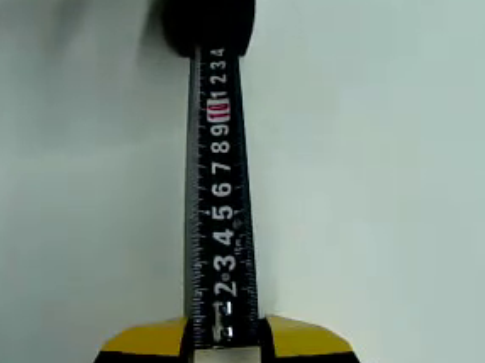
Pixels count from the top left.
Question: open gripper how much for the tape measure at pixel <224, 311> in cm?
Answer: 2.4 centimeters

